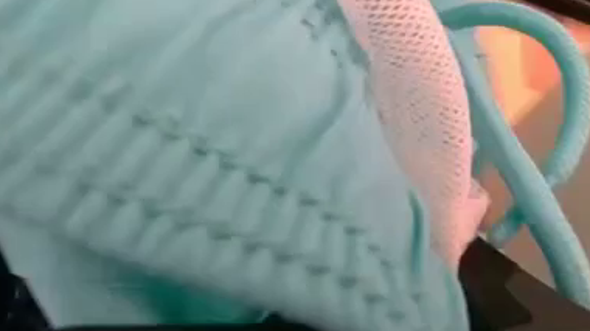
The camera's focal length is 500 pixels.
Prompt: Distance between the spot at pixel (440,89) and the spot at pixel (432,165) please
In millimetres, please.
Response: 12 millimetres

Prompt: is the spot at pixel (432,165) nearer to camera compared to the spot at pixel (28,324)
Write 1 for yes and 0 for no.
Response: 1

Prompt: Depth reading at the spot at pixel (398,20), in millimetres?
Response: 74 millimetres

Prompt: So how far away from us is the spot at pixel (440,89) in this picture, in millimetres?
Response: 77 millimetres

